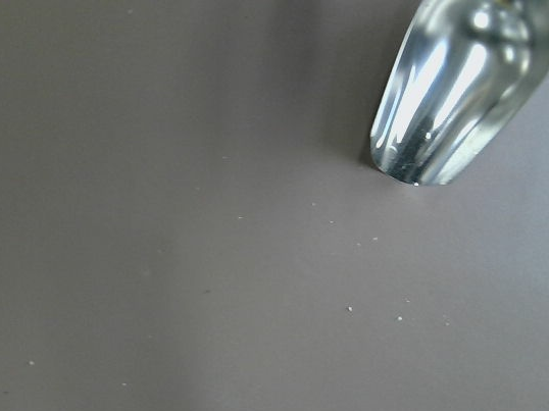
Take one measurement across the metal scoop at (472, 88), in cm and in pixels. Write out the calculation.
Actual span ≈ 9.1 cm
Endpoints: (396, 60), (520, 106)
Span in the image = √((520 - 396)² + (106 - 60)²) = 132 px
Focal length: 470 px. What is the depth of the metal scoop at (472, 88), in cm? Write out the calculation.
Depth = focal length · actual span / span in the image = 470 · 9.1 / 132 = 32.4 cm
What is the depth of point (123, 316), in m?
0.334
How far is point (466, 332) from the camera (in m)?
0.363
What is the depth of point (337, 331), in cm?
35.2
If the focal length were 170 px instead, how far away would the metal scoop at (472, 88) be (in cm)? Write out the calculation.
Depth = focal length · actual span / span in the image = 170 · 9.1 / 132 = 11.7 cm
